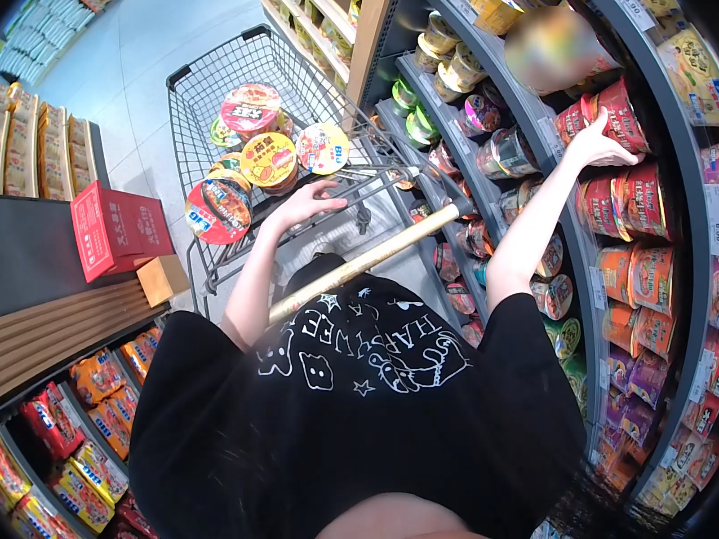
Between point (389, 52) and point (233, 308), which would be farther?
point (389, 52)

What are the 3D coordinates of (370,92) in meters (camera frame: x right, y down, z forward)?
(0.041, -0.622, 0.827)

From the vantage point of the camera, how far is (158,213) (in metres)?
1.11

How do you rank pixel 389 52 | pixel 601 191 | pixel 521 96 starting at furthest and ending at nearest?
1. pixel 389 52
2. pixel 521 96
3. pixel 601 191

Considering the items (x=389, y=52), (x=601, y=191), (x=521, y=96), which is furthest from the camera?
(x=389, y=52)

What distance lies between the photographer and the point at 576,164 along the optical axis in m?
0.29

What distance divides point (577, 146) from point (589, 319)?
1.338 ft

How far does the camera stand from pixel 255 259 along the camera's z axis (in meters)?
0.38

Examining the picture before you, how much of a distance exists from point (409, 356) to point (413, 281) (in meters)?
1.13

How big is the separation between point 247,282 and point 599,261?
673 millimetres

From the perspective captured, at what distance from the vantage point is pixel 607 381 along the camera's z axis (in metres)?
0.46

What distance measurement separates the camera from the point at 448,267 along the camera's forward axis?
119.7 centimetres

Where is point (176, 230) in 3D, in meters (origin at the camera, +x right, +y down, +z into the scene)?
(-0.938, -0.204, 1.186)

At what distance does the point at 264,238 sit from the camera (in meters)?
0.39

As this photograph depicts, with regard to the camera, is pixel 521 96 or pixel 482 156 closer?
pixel 521 96

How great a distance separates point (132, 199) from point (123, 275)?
1.174 feet

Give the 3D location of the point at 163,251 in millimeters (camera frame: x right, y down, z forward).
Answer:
(-959, -91, 1108)

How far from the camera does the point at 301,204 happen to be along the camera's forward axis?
42.1cm

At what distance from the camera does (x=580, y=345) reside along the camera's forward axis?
0.70 meters

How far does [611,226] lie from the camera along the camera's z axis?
0.34 meters

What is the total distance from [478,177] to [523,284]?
0.44 m

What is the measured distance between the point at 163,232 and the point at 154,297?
0.34 m
